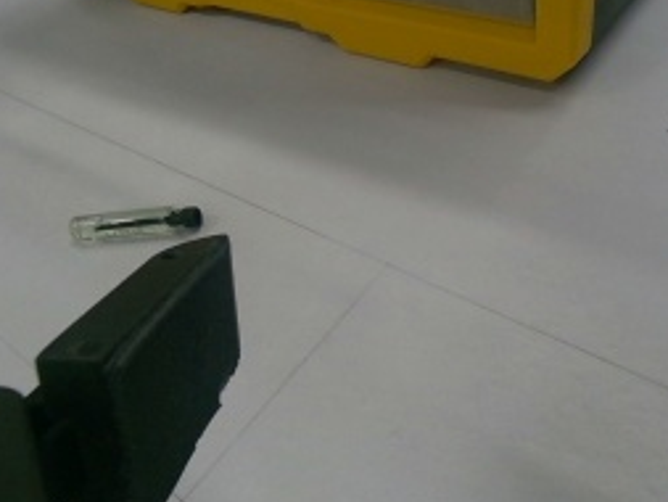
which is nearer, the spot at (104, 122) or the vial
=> the vial
